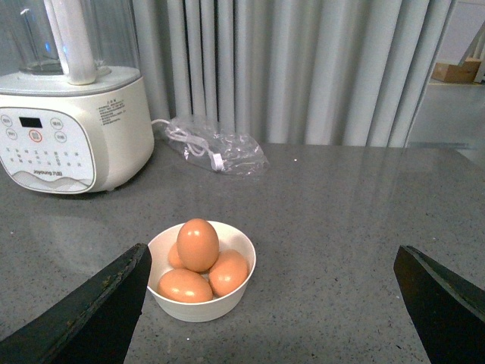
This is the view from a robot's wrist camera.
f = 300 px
est. distance the bowl at <228, 304> to the spot at <386, 231>	0.264 metres
est. distance the spot at <15, 227> to the curtain at <303, 68>	0.593 metres
est. distance the spot at <332, 261> to the spot at <163, 322>	0.209 metres
est. distance the spot at <304, 252> to the spot at <209, 123>	0.392 metres
camera depth of the bowl at <228, 304>	0.286 metres
